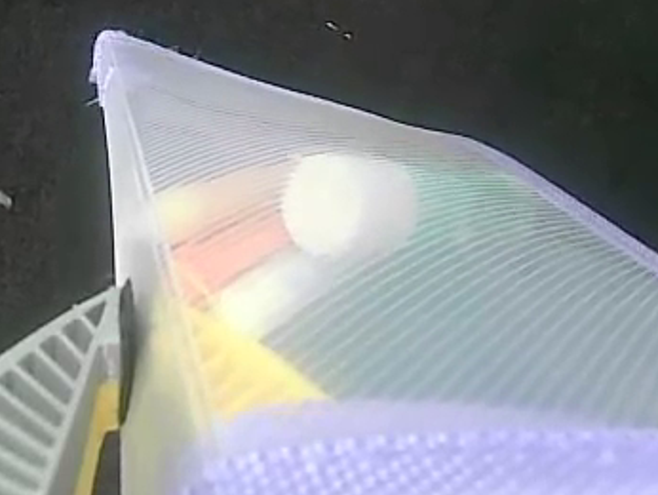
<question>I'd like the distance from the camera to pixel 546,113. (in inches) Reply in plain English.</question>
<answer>The estimated depth of pixel 546,113 from the camera is 11.7 in.</answer>
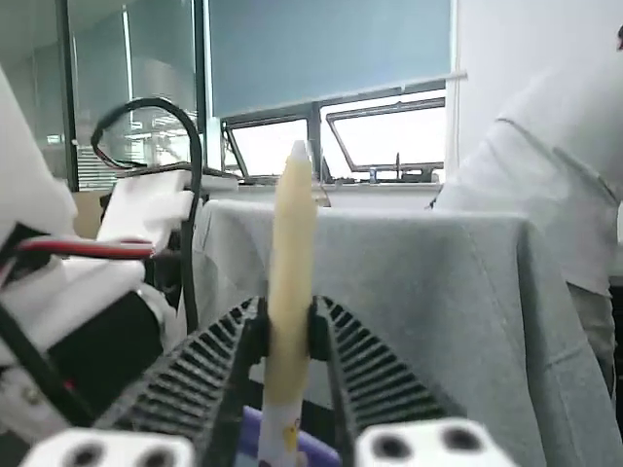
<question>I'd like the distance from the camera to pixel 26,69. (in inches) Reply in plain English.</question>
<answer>The estimated depth of pixel 26,69 from the camera is 97.8 in.</answer>
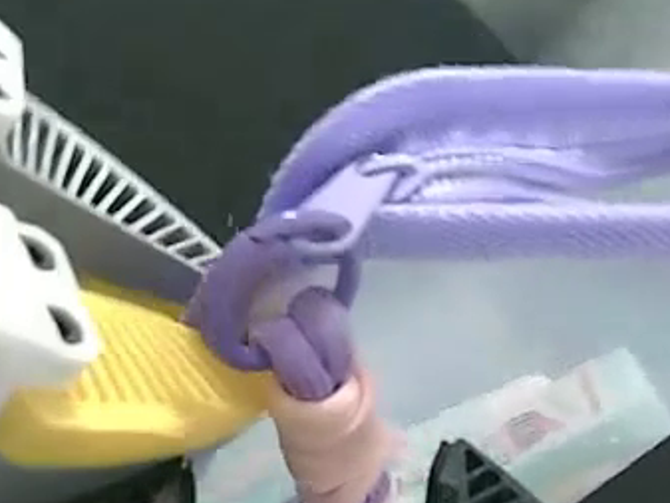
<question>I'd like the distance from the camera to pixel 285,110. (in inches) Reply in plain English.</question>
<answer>The estimated depth of pixel 285,110 from the camera is 15.5 in.</answer>
